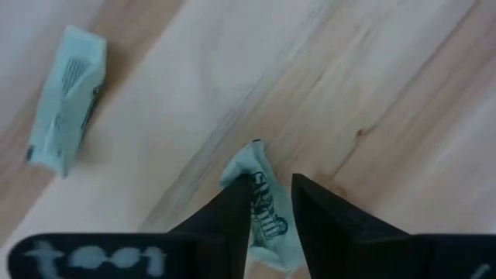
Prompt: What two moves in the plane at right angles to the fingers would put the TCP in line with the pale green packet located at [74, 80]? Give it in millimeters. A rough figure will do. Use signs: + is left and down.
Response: [+84, -44]

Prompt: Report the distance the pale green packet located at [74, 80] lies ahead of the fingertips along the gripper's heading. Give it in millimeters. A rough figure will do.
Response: 11

